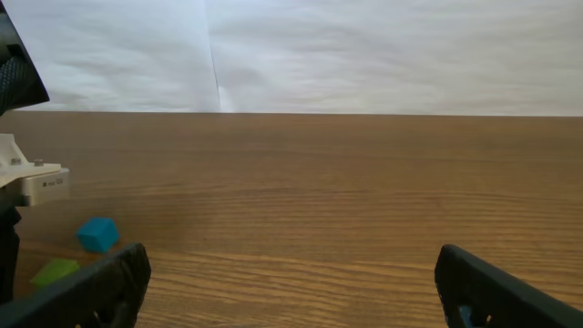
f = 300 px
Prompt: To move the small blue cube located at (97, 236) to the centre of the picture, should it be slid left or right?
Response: right

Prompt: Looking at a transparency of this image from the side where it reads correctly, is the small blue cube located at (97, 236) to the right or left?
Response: left

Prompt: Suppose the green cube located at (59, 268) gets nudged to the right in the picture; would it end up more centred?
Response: yes

